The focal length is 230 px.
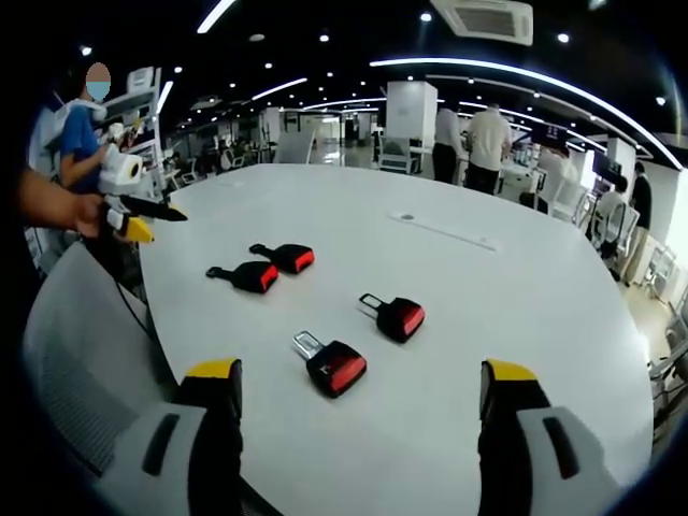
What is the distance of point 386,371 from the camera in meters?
0.229

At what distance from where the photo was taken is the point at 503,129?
1852mm

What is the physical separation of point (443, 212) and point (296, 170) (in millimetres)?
1005

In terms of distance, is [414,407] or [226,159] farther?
[226,159]

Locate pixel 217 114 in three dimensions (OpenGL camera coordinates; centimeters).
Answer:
(-405.2, 448.1, -484.3)

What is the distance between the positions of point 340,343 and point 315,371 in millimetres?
42

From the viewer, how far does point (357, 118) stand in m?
5.776

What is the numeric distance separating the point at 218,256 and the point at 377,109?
694.4 centimetres

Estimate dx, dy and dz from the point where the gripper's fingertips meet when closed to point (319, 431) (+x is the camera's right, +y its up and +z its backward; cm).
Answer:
(-3.5, -9.8, -4.4)

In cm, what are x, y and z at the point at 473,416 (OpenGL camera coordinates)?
(12.6, -16.0, -17.0)

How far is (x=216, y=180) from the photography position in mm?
1295

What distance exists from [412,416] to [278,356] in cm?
16.4

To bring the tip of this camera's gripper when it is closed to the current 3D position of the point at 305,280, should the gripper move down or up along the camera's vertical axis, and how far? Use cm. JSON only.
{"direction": "up", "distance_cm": 3.3}

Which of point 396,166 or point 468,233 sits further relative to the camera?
point 396,166

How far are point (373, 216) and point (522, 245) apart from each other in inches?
16.97

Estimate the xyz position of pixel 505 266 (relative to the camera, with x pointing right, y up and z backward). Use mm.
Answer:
(330, -7, -407)

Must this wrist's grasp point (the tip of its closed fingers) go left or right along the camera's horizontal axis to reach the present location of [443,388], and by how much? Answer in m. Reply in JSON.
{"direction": "right", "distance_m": 0.095}

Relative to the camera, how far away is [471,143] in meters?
2.181

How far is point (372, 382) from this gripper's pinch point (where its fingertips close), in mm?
115

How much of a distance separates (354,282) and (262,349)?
0.180 meters

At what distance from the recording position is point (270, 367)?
230 millimetres

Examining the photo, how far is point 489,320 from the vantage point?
285mm

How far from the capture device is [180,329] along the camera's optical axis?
0.850ft

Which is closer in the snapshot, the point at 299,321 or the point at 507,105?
the point at 299,321

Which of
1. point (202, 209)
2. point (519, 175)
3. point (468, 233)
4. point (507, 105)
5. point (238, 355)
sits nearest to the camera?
point (238, 355)

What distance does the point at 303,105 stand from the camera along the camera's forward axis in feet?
19.459

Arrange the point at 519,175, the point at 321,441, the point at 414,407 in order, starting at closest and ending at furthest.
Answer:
the point at 321,441, the point at 414,407, the point at 519,175
